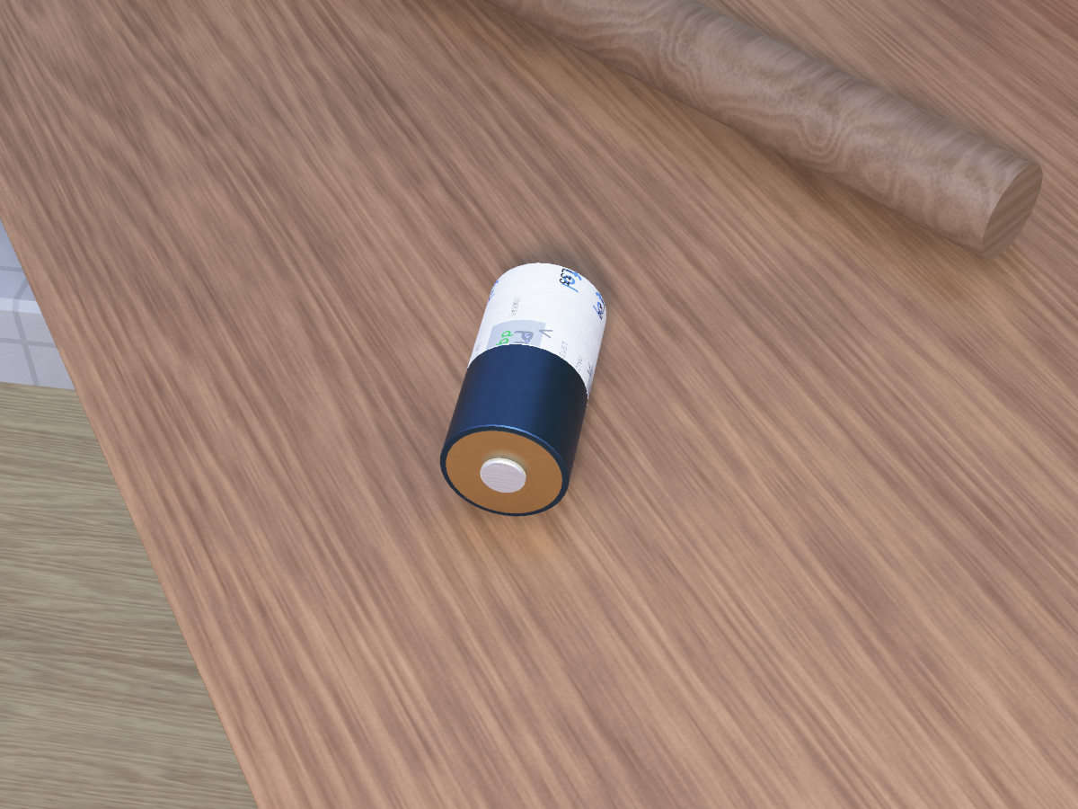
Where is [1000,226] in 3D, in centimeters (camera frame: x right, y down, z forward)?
(10.7, -4.1, 38.3)

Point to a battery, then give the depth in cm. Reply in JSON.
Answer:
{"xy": [525, 391], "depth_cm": 32.3}

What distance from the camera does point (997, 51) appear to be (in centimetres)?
45.7

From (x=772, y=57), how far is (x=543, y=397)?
5.23 inches

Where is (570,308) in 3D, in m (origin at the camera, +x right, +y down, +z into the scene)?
(0.007, -0.020, 0.343)

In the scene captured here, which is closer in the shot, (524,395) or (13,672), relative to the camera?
(524,395)

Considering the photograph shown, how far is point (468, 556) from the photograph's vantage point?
12.87 inches

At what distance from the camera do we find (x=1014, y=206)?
38.4 centimetres

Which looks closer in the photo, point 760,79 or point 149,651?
point 760,79

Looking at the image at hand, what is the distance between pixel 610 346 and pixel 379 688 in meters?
0.104

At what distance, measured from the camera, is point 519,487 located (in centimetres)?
32.5

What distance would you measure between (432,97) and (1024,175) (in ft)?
0.511

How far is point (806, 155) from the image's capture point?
405mm

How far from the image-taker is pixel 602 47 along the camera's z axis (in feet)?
1.434

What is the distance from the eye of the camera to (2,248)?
39.8 cm

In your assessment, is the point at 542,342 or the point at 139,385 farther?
the point at 139,385

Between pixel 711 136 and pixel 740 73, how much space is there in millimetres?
23

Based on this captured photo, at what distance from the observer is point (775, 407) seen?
357mm
